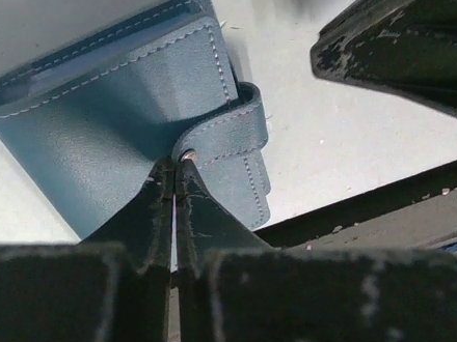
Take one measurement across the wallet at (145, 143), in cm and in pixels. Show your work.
Physical span ≈ 8.0 cm
Edges: (40, 190), (259, 93)
Span in pixels = √((259 - 40)² + (190 - 93)²) = 240 px
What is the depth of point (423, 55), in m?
0.123
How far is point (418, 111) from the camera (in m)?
0.203
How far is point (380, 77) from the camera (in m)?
0.135
